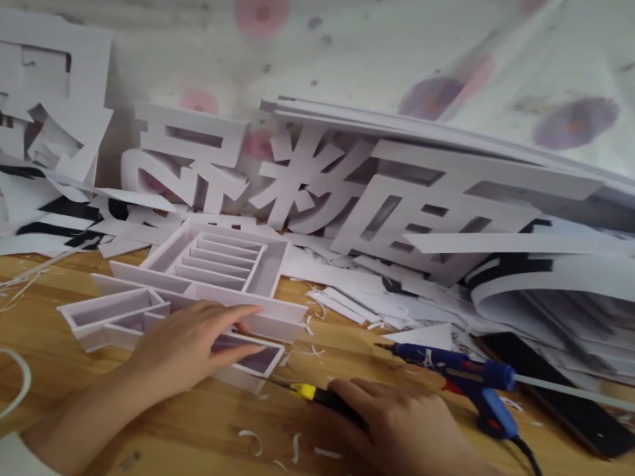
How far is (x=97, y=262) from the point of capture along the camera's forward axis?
348mm

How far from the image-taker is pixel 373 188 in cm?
48.6

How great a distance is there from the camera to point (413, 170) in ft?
1.739

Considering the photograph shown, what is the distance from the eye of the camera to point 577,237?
51.8 cm

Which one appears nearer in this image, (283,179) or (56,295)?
(56,295)

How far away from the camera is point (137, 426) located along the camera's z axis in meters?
0.188

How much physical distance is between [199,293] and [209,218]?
31.1 cm

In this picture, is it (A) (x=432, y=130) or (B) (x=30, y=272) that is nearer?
(B) (x=30, y=272)

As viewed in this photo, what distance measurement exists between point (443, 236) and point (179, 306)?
0.376 meters

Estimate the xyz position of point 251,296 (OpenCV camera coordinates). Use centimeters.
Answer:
(-7.6, 9.1, 30.7)

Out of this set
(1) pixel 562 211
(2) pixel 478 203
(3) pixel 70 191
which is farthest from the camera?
(1) pixel 562 211

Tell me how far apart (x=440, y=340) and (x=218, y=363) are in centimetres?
32.3

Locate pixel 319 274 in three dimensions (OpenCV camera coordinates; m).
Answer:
(-0.001, 0.083, 0.485)

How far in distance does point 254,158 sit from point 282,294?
364mm

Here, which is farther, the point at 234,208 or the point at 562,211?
the point at 562,211

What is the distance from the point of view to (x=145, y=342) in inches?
7.56

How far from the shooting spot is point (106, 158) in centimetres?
56.1

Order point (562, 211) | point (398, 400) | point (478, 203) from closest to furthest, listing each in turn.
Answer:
point (398, 400), point (478, 203), point (562, 211)

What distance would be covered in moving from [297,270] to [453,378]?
26.7 centimetres

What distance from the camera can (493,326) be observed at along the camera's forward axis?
47.7 centimetres

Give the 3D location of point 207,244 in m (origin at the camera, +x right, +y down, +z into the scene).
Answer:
(-0.163, 0.010, 0.383)

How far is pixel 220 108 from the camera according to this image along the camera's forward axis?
500 millimetres

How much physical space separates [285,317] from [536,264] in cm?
34.1
